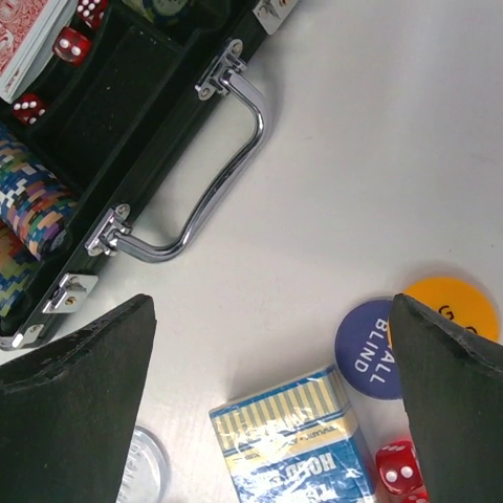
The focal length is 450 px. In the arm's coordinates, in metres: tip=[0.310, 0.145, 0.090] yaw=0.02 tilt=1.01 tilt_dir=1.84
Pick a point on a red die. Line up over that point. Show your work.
Red die: pixel (71, 42)
Spot straight below the gripper: (334, 296)
Gap right in the picture ~ -0.154 m
Gap up in the picture ~ 0.152 m
Picture right, in the arm's axes = (cos(yaw), sin(yaw)) = (cos(0.02), sin(0.02)) = (1.000, 0.020)
Picture up, in the arm's axes = (-sin(yaw), cos(yaw)) = (-0.020, 1.000)
Move = gap right * picture right + gap up * picture up = -0.154 * (1.000, 0.020) + 0.152 * (-0.020, 1.000) = (-0.157, 0.149) m
Goal = tip + move = (0.310, 0.145) + (-0.157, 0.149) = (0.153, 0.294) m
Distance to move = sqrt((-0.157)**2 + 0.149**2) = 0.216 m
Lined up to begin with (within 0.02 m)? 0.216 >= 0.02, so no
